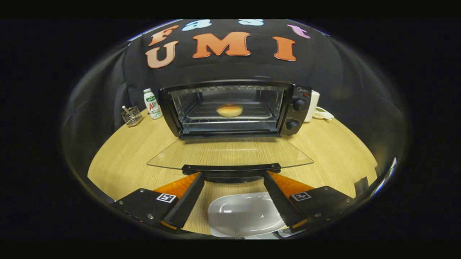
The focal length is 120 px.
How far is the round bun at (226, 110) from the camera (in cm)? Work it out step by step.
Physical span ≈ 7.2 cm
Opposite edges: (216, 110), (242, 110)
Span in pixels = 242 - 216 = 26 px
Depth = focal length × physical span / span in pixels = 120 × 7.2 / 26 = 33.2 cm
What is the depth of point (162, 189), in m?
0.091
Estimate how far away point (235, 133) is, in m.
0.333
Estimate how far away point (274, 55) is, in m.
0.562
